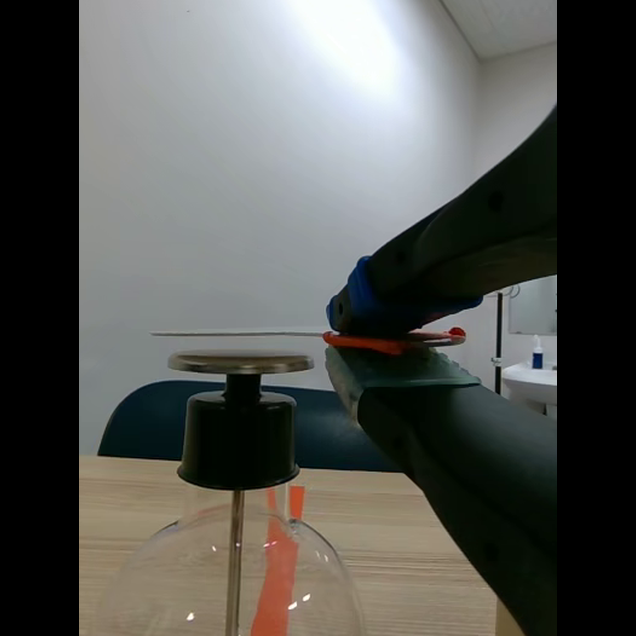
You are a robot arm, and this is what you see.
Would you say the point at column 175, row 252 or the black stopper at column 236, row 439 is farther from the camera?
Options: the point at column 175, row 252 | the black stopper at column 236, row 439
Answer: the point at column 175, row 252
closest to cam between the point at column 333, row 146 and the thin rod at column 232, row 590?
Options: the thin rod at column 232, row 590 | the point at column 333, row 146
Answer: the thin rod at column 232, row 590
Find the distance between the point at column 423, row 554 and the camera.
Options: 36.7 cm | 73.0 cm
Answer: 36.7 cm
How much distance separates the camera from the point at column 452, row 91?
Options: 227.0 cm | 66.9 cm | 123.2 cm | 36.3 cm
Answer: 227.0 cm
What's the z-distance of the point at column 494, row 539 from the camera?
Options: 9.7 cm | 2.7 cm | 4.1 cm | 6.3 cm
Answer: 6.3 cm
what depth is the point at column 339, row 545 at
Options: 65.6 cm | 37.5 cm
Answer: 37.5 cm
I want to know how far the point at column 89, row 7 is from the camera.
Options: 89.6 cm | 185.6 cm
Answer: 89.6 cm
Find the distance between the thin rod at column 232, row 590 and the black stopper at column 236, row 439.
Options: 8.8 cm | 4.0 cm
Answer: 4.0 cm
